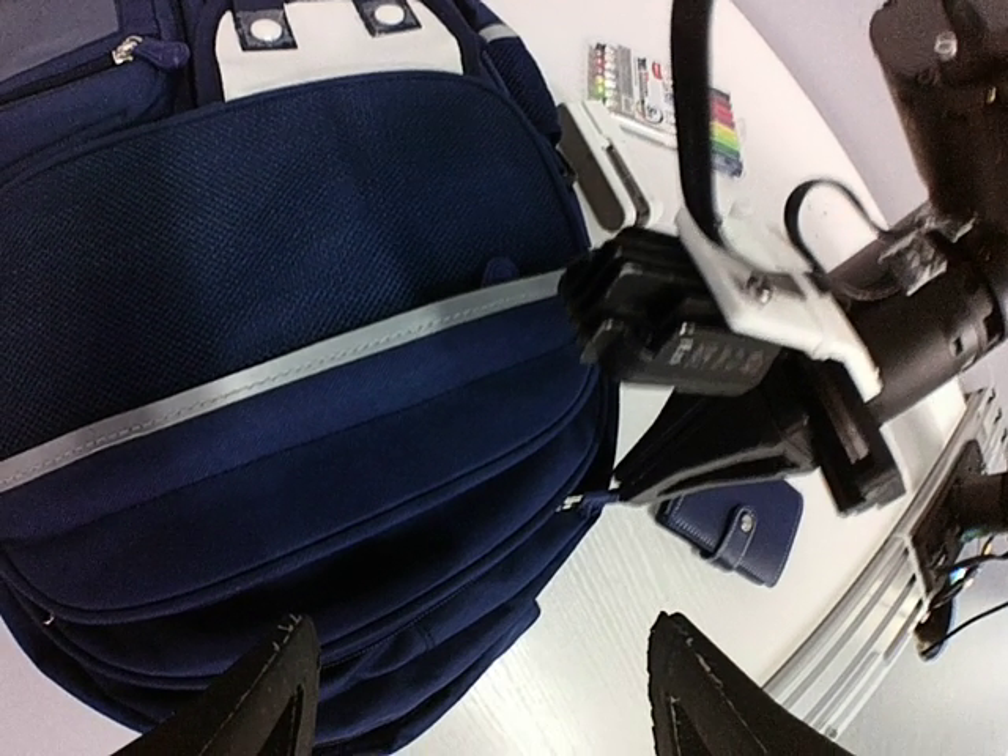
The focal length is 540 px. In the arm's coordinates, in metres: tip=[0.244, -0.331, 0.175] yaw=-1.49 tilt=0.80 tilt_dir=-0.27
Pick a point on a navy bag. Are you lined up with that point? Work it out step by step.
Navy bag: pixel (300, 389)
Spot straight below the gripper: (417, 594)
Gap right in the picture ≈ -0.040 m
Gap up in the picture ≈ 0.061 m
Picture right, in the arm's axes = (cos(yaw), sin(yaw)) = (cos(-1.49), sin(-1.49)) = (0.081, -0.997)
Picture up, in the arm's axes = (-sin(yaw), cos(yaw)) = (0.997, 0.081)
Move = gap right · picture right + gap up · picture up = -0.040 · (0.081, -0.997) + 0.061 · (0.997, 0.081) = (0.058, 0.045) m
Target = tip + move = (0.244, -0.331) + (0.058, 0.045) = (0.302, -0.286) m
Length of the move = √(0.058² + 0.045²) = 0.073 m
Lined up (within 0.02 m)? 0.073 ≥ 0.02, so no
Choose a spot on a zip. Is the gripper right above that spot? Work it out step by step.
Zip: pixel (166, 55)
Spot straight below the gripper: (417, 594)
Gap right in the picture ≈ -0.115 m
Gap up in the picture ≈ 0.185 m
Picture right, in the arm's axes = (cos(yaw), sin(yaw)) = (cos(-1.49), sin(-1.49)) = (0.081, -0.997)
Picture up, in the arm's axes = (-sin(yaw), cos(yaw)) = (0.997, 0.081)
Move = gap right · picture right + gap up · picture up = -0.115 · (0.081, -0.997) + 0.185 · (0.997, 0.081) = (0.175, 0.130) m
Target = tip + move = (0.244, -0.331) + (0.175, 0.130) = (0.419, -0.201) m
Length of the move = √(0.175² + 0.130²) = 0.218 m
Lined up (within 0.02 m)? 0.218 ≥ 0.02, so no
